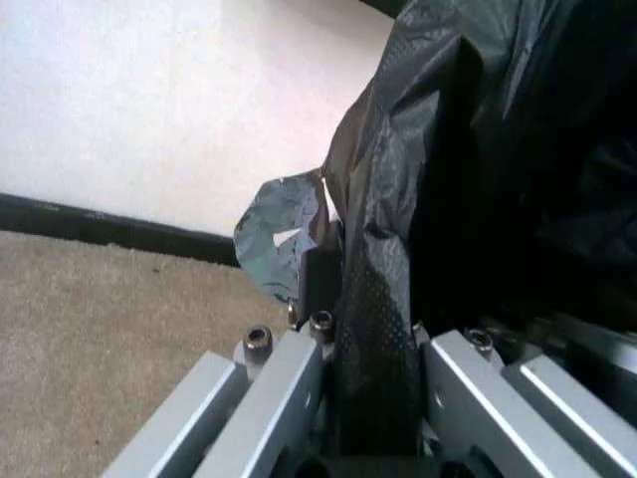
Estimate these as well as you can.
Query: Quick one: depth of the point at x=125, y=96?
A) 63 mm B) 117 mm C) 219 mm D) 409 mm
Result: D
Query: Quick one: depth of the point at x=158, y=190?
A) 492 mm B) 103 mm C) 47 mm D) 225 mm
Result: A
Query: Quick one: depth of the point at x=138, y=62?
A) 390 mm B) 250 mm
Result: A
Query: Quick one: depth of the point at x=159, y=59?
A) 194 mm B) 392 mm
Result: B
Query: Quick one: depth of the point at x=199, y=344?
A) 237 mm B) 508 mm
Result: B
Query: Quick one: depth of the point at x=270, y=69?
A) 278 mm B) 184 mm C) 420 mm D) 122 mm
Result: C
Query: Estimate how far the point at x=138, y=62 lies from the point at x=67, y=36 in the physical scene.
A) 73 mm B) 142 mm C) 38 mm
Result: A
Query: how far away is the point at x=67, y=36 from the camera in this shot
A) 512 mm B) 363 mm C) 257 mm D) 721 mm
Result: B
